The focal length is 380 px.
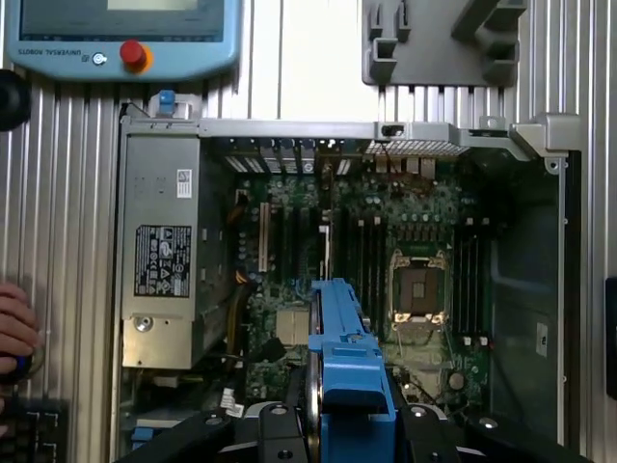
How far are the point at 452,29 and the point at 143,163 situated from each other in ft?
1.391

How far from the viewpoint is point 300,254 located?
0.487 m

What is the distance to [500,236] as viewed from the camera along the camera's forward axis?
1.537ft

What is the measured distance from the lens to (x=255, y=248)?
0.486 meters

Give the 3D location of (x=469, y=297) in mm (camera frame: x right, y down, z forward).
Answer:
(205, 78, 481)

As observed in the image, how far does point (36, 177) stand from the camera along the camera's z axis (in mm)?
518

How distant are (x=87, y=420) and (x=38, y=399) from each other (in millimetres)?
72

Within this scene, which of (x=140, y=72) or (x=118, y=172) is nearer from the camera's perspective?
(x=118, y=172)

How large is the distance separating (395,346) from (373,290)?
78 millimetres

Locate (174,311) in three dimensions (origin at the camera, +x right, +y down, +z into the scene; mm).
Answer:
(-120, 67, 339)

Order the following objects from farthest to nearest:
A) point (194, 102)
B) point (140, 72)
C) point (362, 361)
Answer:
point (194, 102)
point (140, 72)
point (362, 361)

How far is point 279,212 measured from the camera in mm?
484

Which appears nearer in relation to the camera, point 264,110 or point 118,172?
point 118,172

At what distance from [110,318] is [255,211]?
0.250 metres

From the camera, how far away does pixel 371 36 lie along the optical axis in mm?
493

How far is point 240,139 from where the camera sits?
349mm

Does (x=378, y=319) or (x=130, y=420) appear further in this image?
(x=378, y=319)

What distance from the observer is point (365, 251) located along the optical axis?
48.0 centimetres

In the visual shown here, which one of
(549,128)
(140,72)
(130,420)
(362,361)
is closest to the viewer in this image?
(362,361)

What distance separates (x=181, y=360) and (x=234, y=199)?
0.212m

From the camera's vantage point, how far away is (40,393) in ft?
1.667

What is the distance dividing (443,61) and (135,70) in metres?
0.399

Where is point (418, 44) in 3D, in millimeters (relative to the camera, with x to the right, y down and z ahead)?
(148, -255, 502)
